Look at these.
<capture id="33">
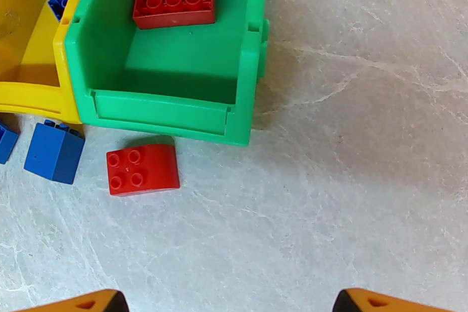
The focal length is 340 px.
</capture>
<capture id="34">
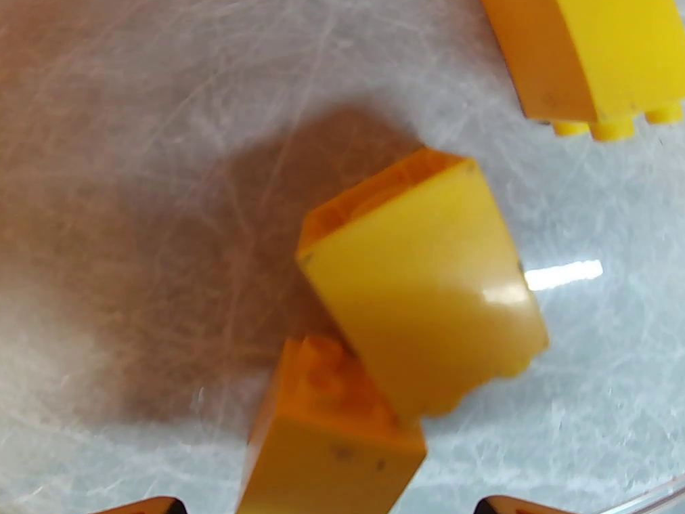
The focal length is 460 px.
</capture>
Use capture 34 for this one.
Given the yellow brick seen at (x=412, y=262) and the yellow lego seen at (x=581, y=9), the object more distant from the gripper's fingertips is the yellow lego.
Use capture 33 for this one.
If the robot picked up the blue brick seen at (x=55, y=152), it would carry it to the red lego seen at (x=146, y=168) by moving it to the right in the frame.
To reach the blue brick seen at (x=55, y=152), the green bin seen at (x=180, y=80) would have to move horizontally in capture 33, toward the left.
